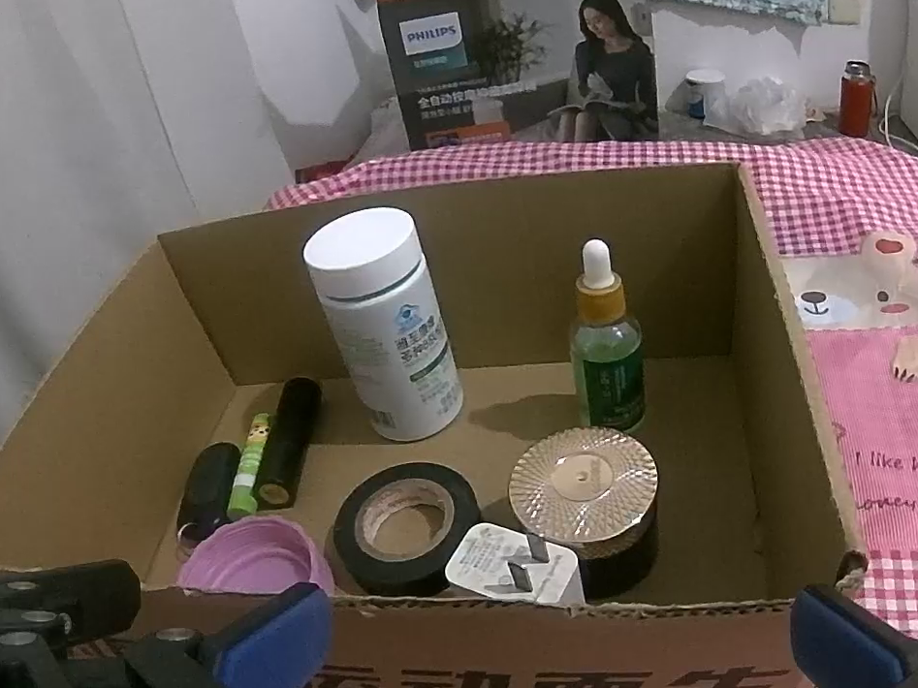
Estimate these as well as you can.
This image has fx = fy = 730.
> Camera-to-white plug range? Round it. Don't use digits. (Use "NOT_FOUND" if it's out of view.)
eleven inches
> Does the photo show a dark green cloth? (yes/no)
no
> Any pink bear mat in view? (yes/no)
yes
